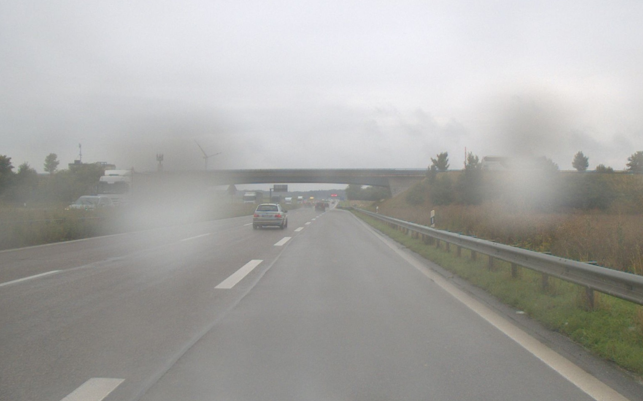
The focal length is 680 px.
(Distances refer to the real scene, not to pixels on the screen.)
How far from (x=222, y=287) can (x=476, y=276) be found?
5.22 meters

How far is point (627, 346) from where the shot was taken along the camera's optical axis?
271 inches

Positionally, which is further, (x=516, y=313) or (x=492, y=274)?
(x=492, y=274)

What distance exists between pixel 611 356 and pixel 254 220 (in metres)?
30.7

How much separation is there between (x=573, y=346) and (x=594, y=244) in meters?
10.5

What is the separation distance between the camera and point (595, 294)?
375 inches

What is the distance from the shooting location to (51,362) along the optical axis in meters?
6.41

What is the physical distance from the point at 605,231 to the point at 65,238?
737 inches

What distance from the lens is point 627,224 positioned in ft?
53.9

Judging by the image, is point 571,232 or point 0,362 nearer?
point 0,362

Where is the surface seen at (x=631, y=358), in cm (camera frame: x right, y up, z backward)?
(307, -149, -665)

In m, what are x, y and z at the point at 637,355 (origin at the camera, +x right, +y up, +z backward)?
(3.11, -1.46, -6.60)

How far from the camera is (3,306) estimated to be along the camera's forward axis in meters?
9.89

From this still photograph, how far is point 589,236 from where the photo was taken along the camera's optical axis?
17.5 m

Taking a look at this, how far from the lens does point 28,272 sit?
14212mm

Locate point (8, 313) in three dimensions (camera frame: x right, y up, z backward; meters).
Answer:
(-4.19, -1.45, -9.26)

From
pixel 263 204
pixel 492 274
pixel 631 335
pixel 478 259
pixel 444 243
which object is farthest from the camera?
pixel 263 204

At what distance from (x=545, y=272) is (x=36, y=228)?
58.2ft

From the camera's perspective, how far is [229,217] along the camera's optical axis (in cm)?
6366

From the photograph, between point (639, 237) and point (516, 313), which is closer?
point (516, 313)

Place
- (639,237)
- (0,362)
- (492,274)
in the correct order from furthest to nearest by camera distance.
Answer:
(639,237) → (492,274) → (0,362)

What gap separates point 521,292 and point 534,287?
4.10 ft

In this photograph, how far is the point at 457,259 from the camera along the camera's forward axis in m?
18.1
